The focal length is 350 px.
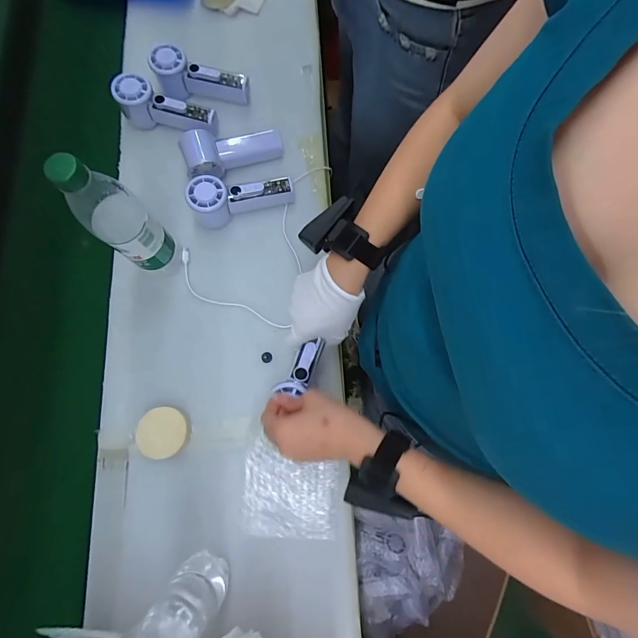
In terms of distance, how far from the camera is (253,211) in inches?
21.57

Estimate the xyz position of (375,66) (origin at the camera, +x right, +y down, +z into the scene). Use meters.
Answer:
(0.075, -0.337, 0.472)

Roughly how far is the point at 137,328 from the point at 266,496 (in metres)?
0.287

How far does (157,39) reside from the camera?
0.701 meters

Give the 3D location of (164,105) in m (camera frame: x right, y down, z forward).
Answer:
(-0.242, -0.334, 0.551)

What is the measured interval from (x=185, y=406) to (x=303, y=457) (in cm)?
21.5

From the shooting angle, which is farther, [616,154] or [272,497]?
[272,497]

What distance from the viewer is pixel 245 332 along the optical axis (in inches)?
20.11

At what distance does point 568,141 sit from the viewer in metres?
0.137

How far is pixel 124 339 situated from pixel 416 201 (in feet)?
1.369

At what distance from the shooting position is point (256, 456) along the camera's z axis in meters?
0.454

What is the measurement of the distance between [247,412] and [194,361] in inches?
4.16

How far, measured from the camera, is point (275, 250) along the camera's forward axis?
536 millimetres

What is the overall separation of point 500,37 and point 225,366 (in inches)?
18.03

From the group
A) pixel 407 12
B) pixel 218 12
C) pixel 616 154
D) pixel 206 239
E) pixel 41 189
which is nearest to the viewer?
pixel 616 154

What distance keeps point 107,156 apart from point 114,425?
0.963 meters

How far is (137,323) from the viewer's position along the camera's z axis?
49.4 centimetres

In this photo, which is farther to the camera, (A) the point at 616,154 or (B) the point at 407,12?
(B) the point at 407,12

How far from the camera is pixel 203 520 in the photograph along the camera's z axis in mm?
453

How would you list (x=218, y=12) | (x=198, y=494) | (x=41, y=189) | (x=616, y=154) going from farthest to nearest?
1. (x=41, y=189)
2. (x=218, y=12)
3. (x=198, y=494)
4. (x=616, y=154)

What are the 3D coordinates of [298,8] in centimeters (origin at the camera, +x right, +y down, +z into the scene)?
(-4.0, -59.3, 67.3)

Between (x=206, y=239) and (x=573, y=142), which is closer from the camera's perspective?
(x=573, y=142)

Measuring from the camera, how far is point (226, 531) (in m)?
0.448
